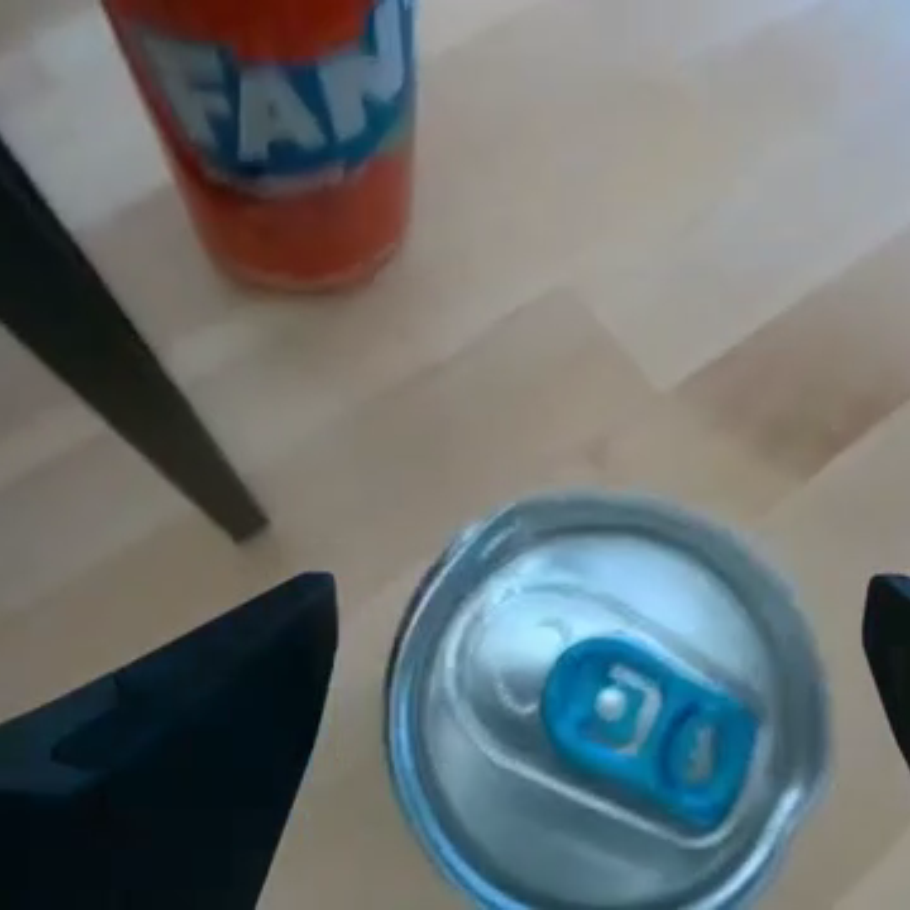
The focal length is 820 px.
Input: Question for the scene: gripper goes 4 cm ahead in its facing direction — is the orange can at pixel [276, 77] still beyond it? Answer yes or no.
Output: yes
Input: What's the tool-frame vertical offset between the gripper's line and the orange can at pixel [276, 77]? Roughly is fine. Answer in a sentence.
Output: In the end effector frame, the vertical misalignment between the approach axis and the orange can at pixel [276, 77] is 7 cm up.
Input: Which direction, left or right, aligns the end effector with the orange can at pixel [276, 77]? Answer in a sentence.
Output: The lateral correction needed for the orange can at pixel [276, 77] is to the left.
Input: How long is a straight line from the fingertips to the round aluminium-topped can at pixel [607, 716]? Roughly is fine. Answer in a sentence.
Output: The round aluminium-topped can at pixel [607, 716] lies roughly 2 cm from the fingertips.
